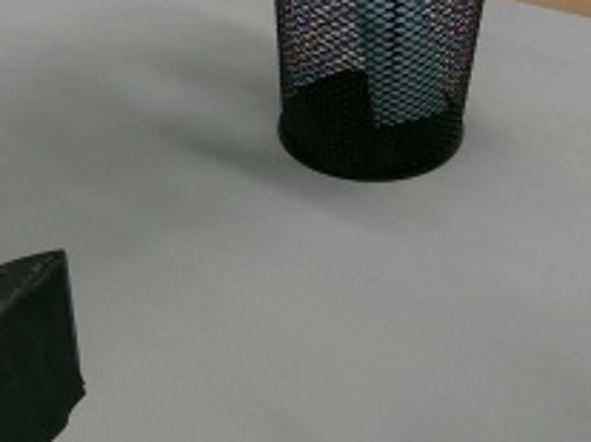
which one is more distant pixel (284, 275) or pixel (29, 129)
pixel (29, 129)

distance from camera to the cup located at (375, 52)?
approx. 22.3 cm

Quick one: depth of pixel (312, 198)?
approx. 25.0 cm

